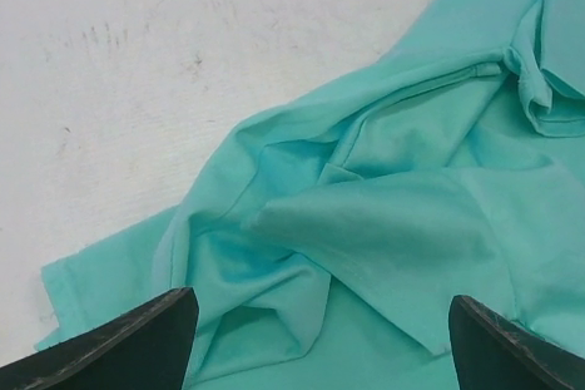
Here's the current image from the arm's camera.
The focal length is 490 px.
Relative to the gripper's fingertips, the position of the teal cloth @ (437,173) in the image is higher.
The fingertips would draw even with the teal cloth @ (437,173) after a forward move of 6 in.
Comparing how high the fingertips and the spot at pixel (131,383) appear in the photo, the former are higher.
